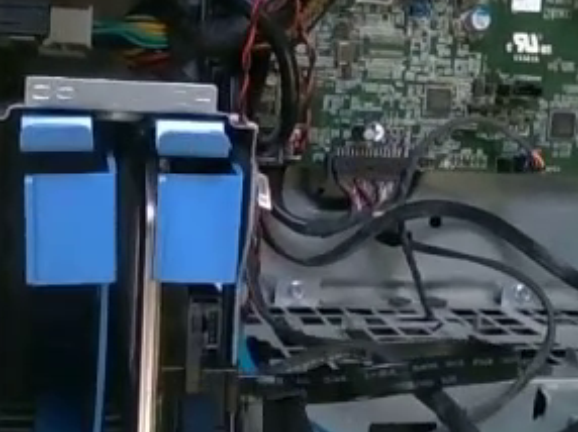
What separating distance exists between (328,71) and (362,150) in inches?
1.42

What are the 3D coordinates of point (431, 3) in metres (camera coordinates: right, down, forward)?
(0.058, -0.088, 0.336)

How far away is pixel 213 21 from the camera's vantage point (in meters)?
0.263

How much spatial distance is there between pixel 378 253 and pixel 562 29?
0.123 metres

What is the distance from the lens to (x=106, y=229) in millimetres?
184

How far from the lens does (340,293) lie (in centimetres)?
36.2

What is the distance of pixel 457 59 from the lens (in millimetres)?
344

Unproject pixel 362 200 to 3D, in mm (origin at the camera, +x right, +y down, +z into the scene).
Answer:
(30, -6, 338)

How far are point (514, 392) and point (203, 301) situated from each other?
136mm

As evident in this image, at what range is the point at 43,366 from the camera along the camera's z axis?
0.311 meters

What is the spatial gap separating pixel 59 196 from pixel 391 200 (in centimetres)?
18.9

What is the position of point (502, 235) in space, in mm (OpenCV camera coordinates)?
(93, 8, 371)

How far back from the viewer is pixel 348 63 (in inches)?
13.03

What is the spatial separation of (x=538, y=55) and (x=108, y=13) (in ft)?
0.600

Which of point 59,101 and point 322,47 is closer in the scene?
point 59,101

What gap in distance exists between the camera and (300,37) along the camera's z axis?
271mm

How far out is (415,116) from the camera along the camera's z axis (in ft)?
1.128

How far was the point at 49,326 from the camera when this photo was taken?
0.317 m

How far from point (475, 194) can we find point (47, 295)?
0.627 feet
